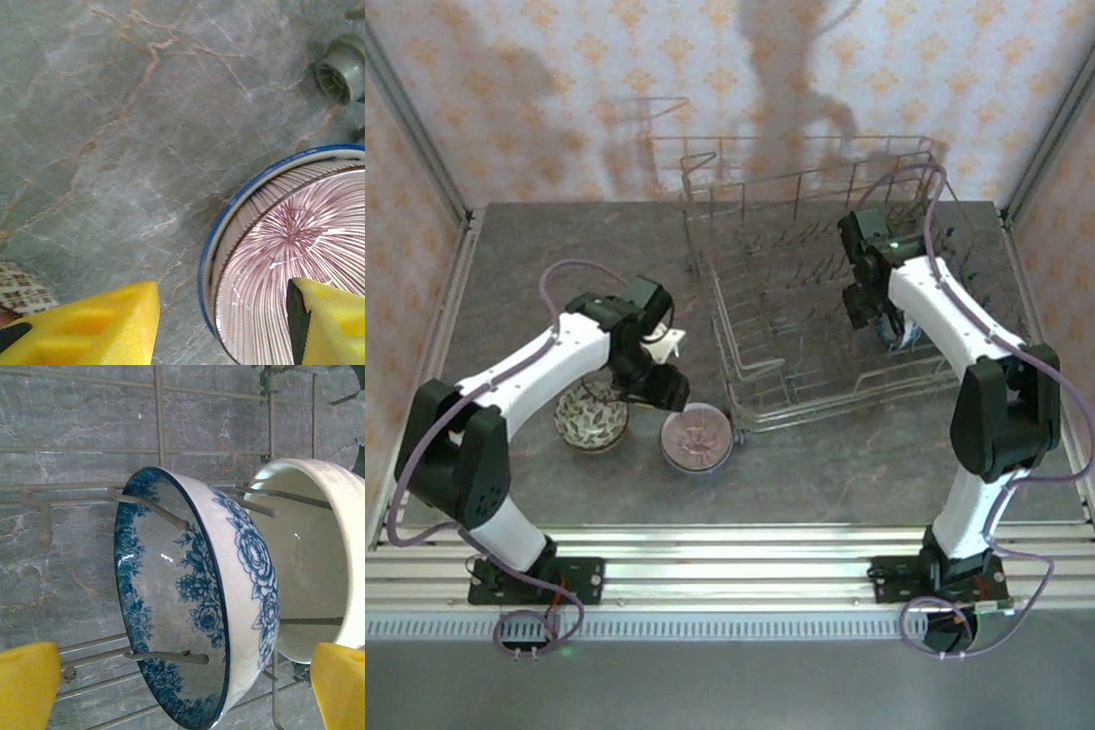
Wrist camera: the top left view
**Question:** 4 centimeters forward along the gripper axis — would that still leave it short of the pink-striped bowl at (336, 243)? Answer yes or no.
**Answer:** Yes.

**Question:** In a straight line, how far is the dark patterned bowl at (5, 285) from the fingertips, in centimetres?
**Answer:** Distance is 8.3 centimeters.

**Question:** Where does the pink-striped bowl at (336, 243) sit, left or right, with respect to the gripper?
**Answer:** I'm going with right.

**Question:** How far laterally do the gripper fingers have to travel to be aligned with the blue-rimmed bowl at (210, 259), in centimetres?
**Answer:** Close to 0.5 centimeters left.

